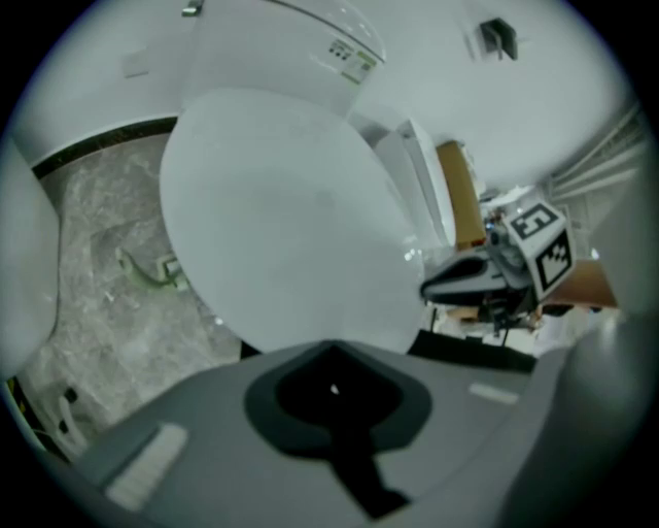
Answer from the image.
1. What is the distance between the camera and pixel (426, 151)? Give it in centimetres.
Looks like 58.0 cm.
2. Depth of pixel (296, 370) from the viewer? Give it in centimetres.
Depth: 6.6 cm.
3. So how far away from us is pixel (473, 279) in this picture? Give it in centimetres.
Pixel (473, 279) sits about 14.5 cm away.
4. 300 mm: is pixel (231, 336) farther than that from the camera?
Yes.
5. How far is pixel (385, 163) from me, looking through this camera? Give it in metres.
I'd say 0.708 m.
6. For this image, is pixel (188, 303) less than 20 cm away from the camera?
No.
